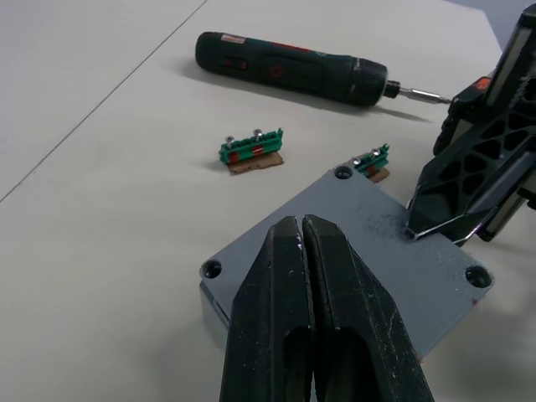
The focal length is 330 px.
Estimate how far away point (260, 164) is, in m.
0.24
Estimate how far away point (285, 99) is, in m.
0.30
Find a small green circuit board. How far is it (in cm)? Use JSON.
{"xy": [240, 150], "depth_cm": 22.6}
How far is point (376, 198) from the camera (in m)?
0.13
